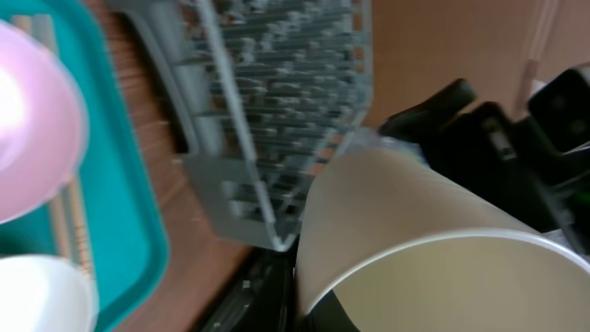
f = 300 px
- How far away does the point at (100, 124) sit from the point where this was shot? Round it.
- 0.27 meters
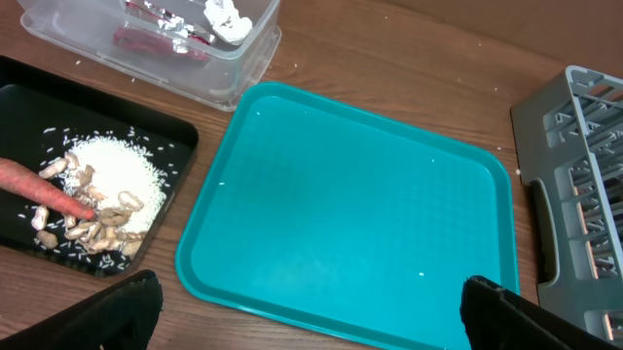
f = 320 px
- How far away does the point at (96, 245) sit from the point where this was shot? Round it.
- 0.33 meters
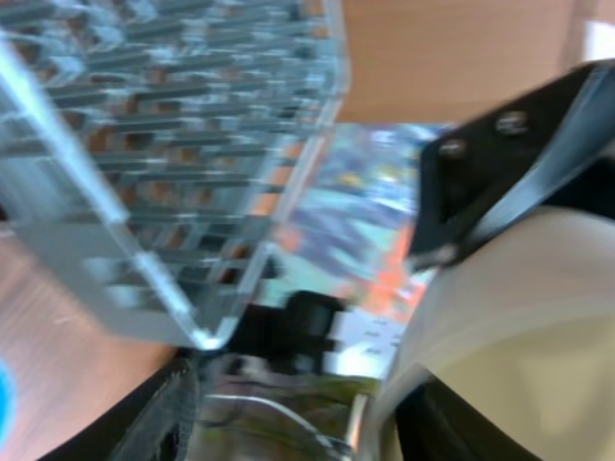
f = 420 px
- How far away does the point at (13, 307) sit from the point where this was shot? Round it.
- 0.29 meters
